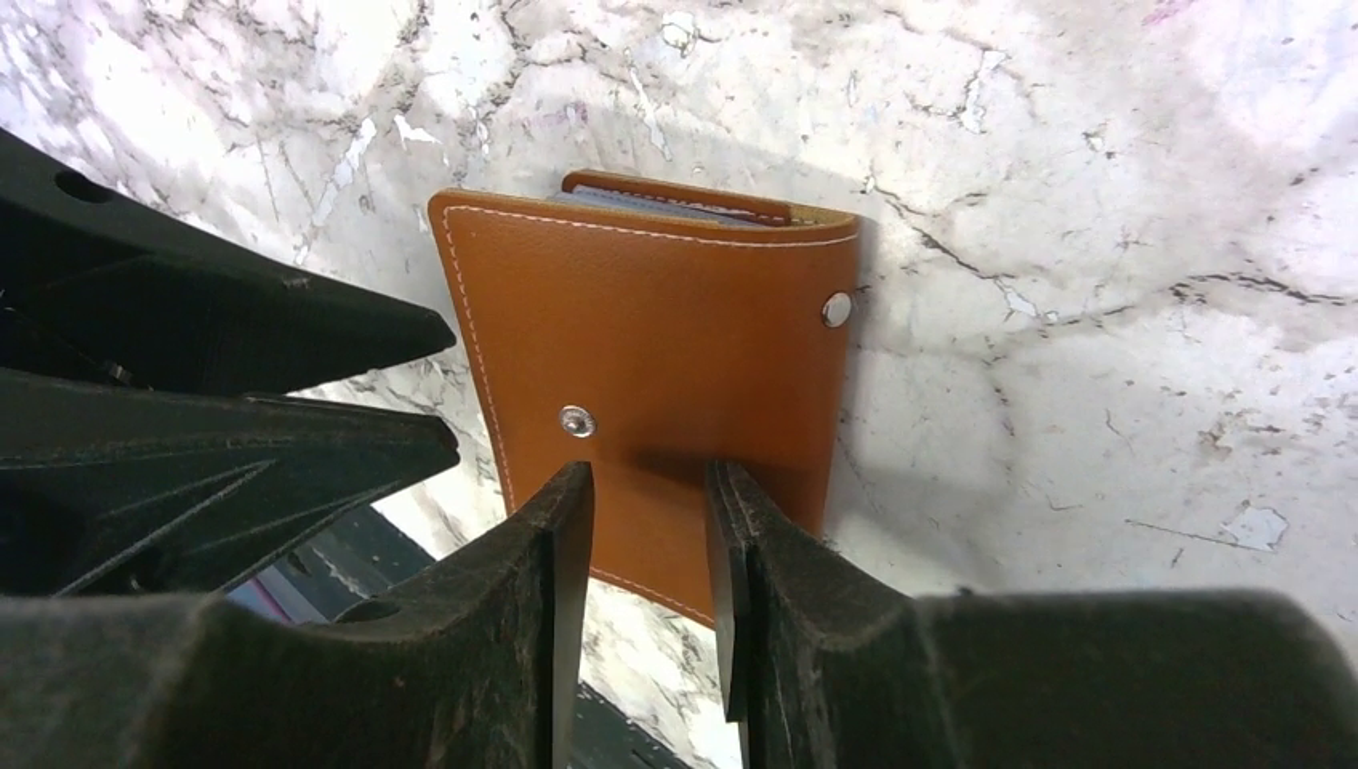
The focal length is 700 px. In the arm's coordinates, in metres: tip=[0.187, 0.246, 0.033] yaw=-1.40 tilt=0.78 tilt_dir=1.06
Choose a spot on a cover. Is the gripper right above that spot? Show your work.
Cover: at (671, 351)
Spot straight below the gripper: (664, 466)
Error right in the image ≈ 0.005 m
Error up in the image ≈ 0.030 m
Image right, in the arm's axes = (cos(yaw), sin(yaw)) = (cos(-1.40), sin(-1.40)) = (0.170, -0.985)
Image up, in the arm's axes = (-sin(yaw), cos(yaw)) = (0.985, 0.170)
Move = error right × image right + error up × image up = 0.005 × (0.170, -0.985) + 0.030 × (0.985, 0.170) = (0.030, 0.000) m
Target = tip + move = (0.187, 0.246) + (0.030, 0.000) = (0.217, 0.246) m
Distance to move = √(0.030² + 0.000²) = 0.030 m
Lined up (within 0.02 m)? 0.030 ≥ 0.02, so no
